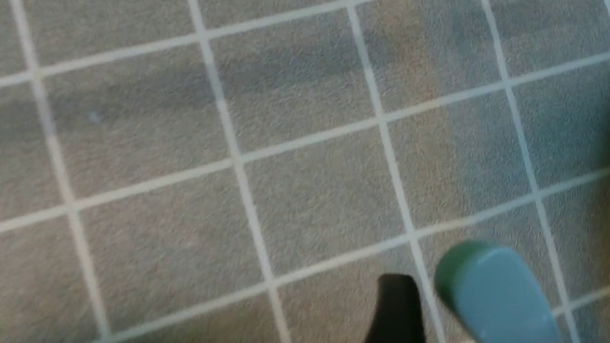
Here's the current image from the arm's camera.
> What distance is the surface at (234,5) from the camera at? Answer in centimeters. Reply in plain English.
Relative to the camera, the surface at (234,5) sits at a depth of 16.7 centimetres.
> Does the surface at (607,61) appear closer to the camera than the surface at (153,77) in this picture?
No.
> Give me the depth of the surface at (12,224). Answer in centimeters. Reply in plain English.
The distance between the lens and the surface at (12,224) is 15.3 centimetres.
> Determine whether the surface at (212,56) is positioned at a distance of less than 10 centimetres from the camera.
No.
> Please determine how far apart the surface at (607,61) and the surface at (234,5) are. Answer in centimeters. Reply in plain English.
Straight-line distance, the surface at (607,61) to the surface at (234,5): 12.5 centimetres.
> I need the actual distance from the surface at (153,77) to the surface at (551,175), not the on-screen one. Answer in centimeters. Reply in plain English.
A straight line from the surface at (153,77) to the surface at (551,175) would be 12.7 centimetres long.
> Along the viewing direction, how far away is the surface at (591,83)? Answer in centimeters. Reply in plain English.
Looking through the camera, the surface at (591,83) is about 18.5 centimetres away.
